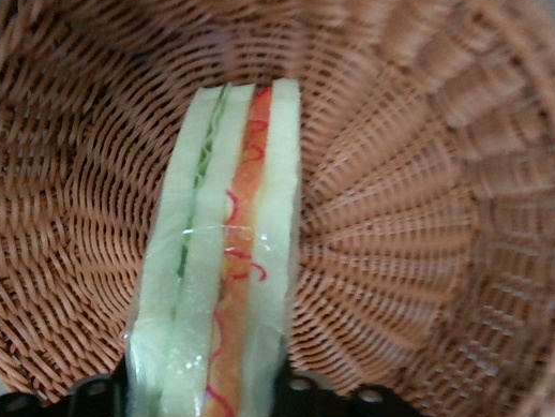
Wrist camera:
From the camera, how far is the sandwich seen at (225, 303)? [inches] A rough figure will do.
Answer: Roughly 5 inches from the viewpoint.
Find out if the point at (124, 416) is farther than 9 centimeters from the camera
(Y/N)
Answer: Y
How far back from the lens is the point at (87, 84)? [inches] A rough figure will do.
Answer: Roughly 8 inches from the viewpoint.
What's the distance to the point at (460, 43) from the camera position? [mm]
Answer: I'd estimate 167 millimeters.
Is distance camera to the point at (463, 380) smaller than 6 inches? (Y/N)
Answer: N
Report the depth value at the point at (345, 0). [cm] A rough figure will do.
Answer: The depth is 17 centimeters.
